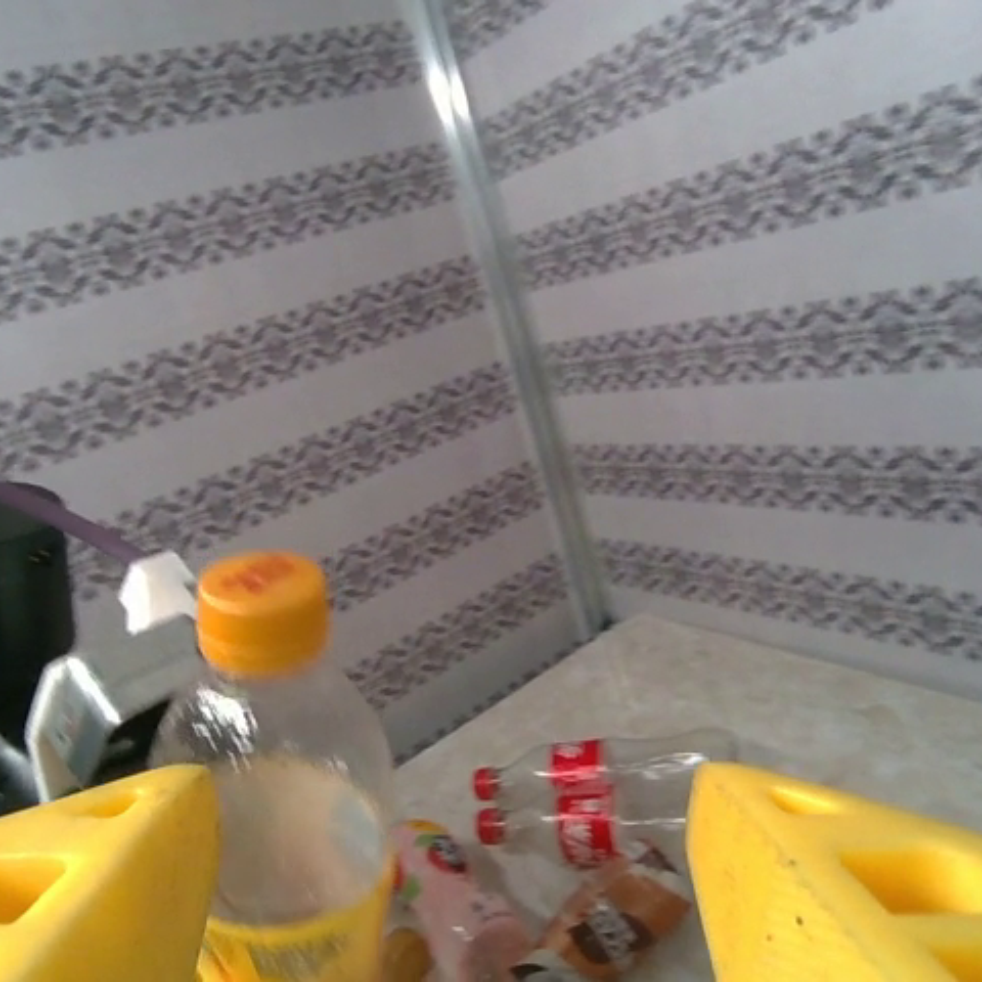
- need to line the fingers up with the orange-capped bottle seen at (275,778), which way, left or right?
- Left
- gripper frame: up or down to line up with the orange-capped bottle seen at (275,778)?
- Down
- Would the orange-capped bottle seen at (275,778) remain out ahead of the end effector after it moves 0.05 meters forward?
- Yep
